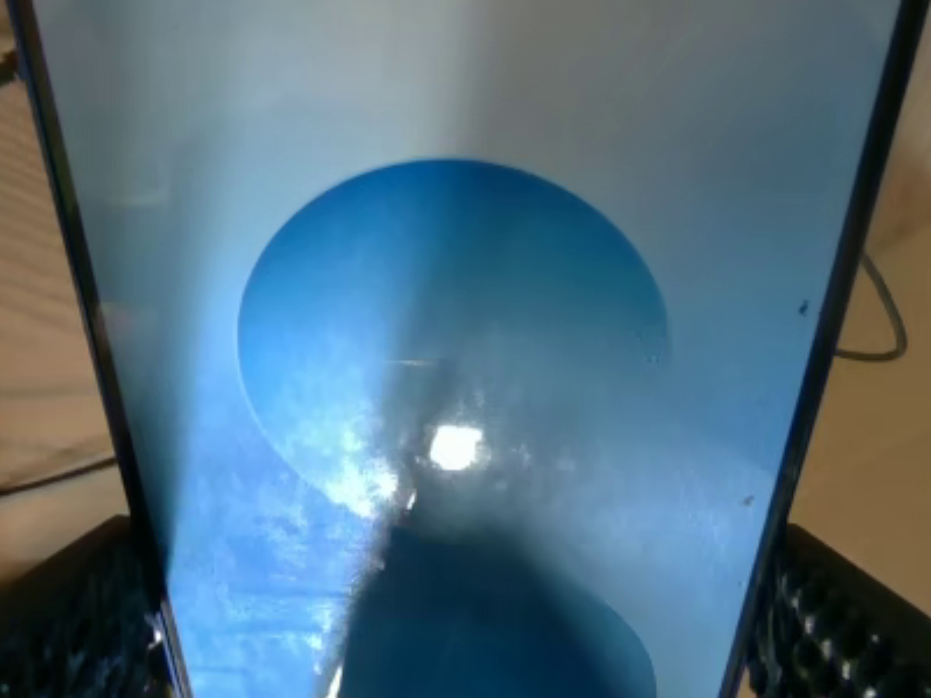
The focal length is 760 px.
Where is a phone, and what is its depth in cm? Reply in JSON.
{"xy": [468, 117], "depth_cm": 6.6}
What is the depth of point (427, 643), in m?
0.096
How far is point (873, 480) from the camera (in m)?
0.741
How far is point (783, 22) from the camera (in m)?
0.062
